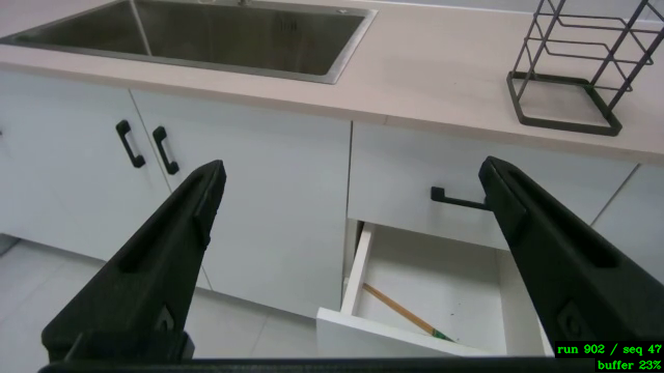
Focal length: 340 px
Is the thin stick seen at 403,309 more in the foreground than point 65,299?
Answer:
Yes.
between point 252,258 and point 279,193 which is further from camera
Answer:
point 252,258
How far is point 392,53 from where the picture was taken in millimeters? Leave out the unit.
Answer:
642
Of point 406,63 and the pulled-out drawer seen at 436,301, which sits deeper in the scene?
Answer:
pulled-out drawer seen at 436,301
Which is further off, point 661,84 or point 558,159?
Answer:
point 661,84
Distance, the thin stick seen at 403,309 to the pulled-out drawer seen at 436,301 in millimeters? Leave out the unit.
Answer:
75
